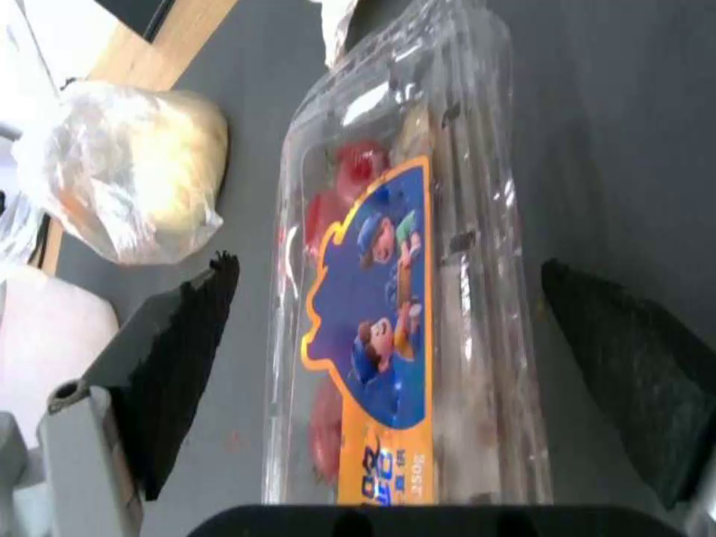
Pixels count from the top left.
For this image, is the camera closer to point column 136, row 147 or not, when compared with the tray located at column 418, row 298? Write 1 for yes and 0 for no.
0

Is point column 359, row 72 less than 72 millimeters from the camera? Write 1 for yes and 0 for no.
0

Range to point column 639, row 421, in millimeters?
82

What's the distance to point column 312, row 31 from the camera position, in millimeters?
229

quick check: point column 168, row 41 or point column 536, row 96 closer to cam?
point column 536, row 96

Quick one: depth of point column 130, row 412, in millimeters?
69

